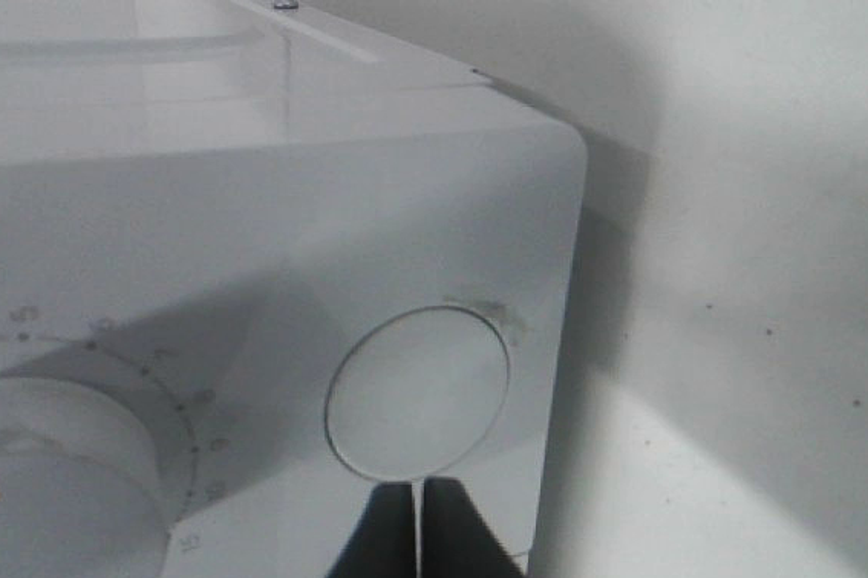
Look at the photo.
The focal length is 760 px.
Determine the physical width of the flat round button. (Unit: m) A rough figure will do. Tell me briefly.
That'd be about 0.04 m.
For the dial and the flat round button, which is farther from the camera? Tell me briefly.
The farther one is the flat round button.
How long would a straight line from the flat round button at x=417, y=381 to the dial at x=17, y=519 be, in m? A rough figure will do. Tell me briefly.
Just about 0.06 m.
